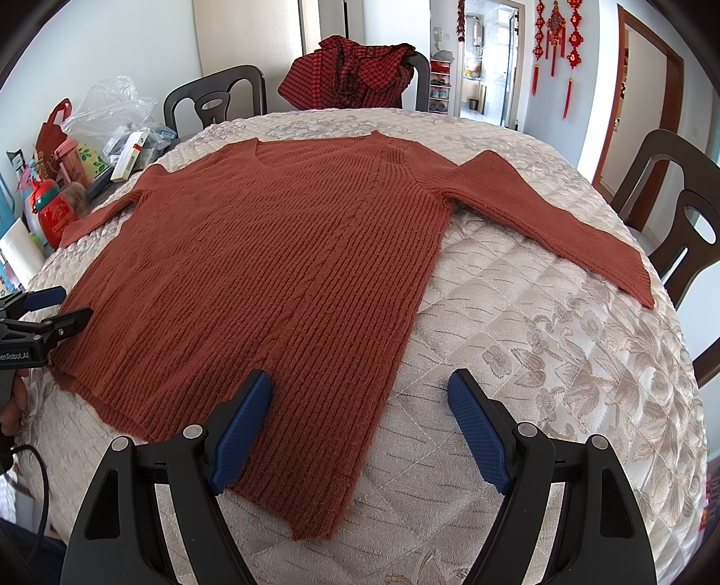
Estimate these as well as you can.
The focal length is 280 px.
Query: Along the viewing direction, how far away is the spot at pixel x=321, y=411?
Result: 10.5 centimetres
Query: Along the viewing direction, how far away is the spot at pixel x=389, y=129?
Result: 39.5 centimetres
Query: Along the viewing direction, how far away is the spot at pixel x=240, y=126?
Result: 53.4 centimetres
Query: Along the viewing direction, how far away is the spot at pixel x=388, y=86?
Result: 64.6 centimetres
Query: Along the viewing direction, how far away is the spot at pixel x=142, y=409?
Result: 9.9 centimetres
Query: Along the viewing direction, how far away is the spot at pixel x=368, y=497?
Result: 8.6 centimetres
